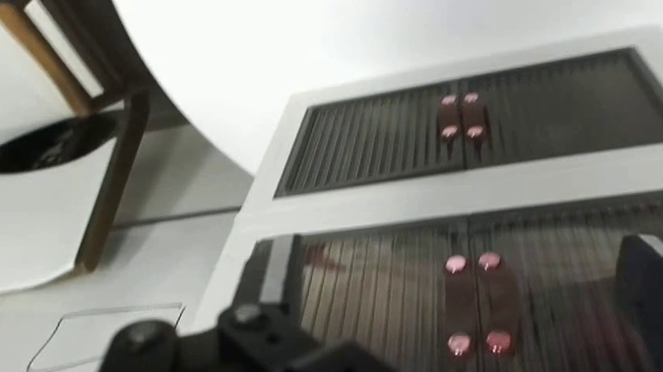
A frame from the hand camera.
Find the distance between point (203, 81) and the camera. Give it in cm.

The depth is 83.0cm.

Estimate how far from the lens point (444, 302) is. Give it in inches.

Maybe 16.8in.

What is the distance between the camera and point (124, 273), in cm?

I'd say 116.0cm.

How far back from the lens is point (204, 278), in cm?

It's 106.6cm away.

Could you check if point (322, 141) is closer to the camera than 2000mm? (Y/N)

Y

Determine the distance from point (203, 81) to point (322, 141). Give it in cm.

Around 24.4cm.

